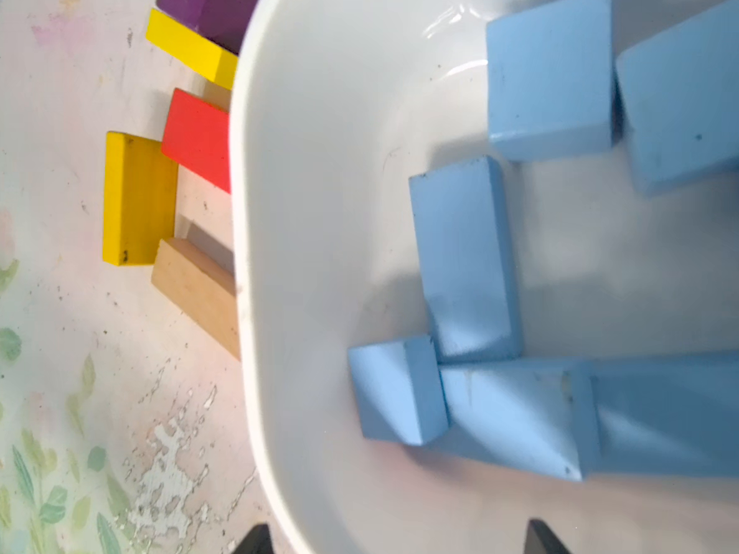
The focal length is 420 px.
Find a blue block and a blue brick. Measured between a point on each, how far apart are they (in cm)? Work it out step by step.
Blue block: at (713, 95), depth ~ 9.2 cm
Blue brick: at (459, 201), depth ~ 13.4 cm
Offset in the image plane ~ 5.0 cm
Depth offset = 13.4 - 9.2 = 4.2 cm
Distance = sqrt(offset in the image plane**2 + depth offset**2) = sqrt(5.0**2 + 4.2**2) = 6.5 cm
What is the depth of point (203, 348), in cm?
22.4
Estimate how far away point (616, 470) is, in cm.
12.2
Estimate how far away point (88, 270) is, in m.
0.269
